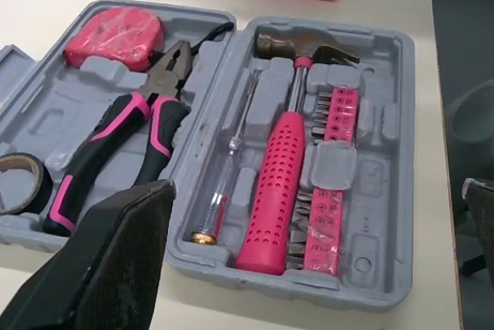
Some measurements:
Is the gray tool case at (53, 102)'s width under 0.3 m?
yes

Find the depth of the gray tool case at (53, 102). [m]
The gray tool case at (53, 102) sits about 0.275 m away.

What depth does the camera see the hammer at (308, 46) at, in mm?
I'd estimate 292 mm.

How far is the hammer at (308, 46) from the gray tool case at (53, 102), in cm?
I get 17.3 cm.

